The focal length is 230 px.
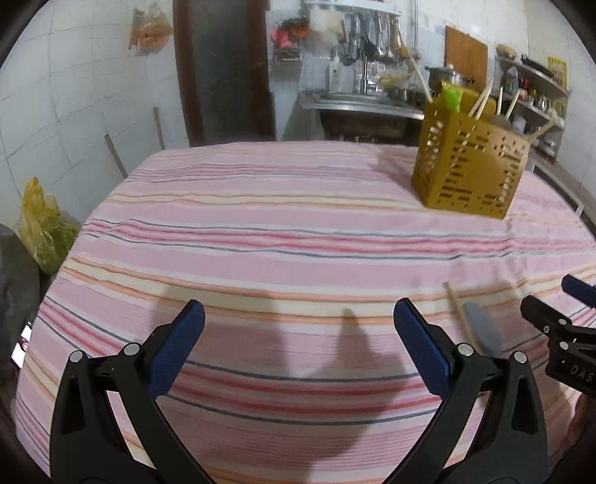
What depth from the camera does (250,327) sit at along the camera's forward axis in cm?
14.9

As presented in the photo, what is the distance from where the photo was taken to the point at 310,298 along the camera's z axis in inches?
6.59

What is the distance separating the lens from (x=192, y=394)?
10.9 cm

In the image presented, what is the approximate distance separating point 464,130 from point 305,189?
210mm

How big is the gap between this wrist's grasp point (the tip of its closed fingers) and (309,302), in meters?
0.038

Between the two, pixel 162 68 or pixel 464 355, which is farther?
pixel 162 68

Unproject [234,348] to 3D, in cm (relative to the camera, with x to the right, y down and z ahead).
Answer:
(-4.2, 7.3, 13.6)

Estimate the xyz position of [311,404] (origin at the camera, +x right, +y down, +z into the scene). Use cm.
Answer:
(0.8, 9.8, 10.9)

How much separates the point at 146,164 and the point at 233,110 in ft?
4.091

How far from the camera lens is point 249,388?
0.379 feet

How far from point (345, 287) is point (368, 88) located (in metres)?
1.451

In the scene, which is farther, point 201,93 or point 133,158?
point 201,93

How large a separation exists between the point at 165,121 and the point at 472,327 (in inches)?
74.77

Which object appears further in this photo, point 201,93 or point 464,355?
point 201,93

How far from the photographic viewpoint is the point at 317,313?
0.158 metres

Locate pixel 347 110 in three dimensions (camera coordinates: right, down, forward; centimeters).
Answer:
(20.9, -54.0, 85.3)

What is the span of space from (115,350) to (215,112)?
163.9 centimetres

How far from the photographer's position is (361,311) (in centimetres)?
15.8

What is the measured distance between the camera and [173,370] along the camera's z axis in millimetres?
68

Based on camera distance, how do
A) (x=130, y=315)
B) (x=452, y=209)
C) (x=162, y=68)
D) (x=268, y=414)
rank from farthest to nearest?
(x=162, y=68) → (x=452, y=209) → (x=130, y=315) → (x=268, y=414)

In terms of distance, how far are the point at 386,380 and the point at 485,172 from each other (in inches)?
10.55

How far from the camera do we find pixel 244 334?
0.474 feet

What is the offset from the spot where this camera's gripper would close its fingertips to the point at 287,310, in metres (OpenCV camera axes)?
(-0.008, 0.018, 0.029)

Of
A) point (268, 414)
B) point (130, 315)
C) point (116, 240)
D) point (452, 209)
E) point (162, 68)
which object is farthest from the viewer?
point (162, 68)

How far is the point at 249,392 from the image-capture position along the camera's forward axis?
4.48 inches

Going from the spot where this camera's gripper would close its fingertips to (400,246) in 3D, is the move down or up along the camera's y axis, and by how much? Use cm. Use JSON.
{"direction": "up", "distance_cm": 2.6}

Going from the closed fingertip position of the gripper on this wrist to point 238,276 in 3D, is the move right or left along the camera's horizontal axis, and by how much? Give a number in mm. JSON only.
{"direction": "left", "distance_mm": 48}
